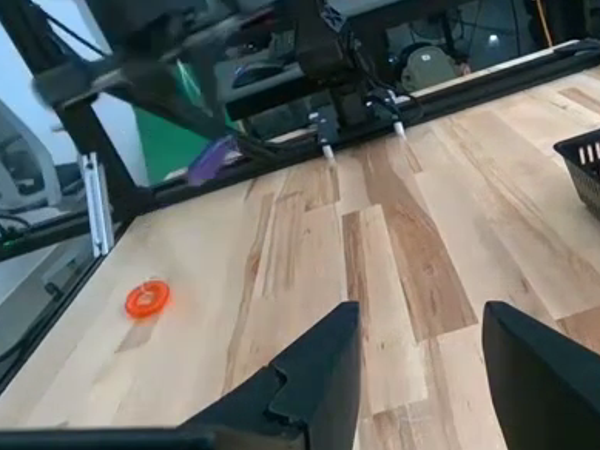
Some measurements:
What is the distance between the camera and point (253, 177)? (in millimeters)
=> 760
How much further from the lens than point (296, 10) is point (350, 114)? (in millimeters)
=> 94
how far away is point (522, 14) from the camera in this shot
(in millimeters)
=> 2673
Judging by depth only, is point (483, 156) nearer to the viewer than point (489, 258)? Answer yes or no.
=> no
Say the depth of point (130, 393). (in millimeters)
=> 402
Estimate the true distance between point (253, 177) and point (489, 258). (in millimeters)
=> 452
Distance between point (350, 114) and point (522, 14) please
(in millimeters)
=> 2498
